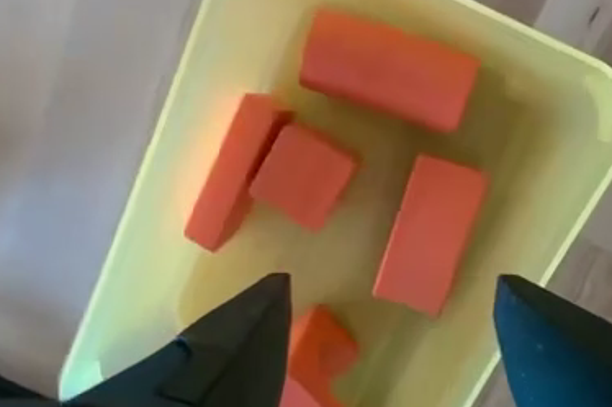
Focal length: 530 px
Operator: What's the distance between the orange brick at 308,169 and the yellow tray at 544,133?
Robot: I'd say 96 mm.
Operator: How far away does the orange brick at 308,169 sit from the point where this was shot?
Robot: 188 mm, roughly.
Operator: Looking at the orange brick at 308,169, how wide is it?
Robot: Maybe 30 mm.
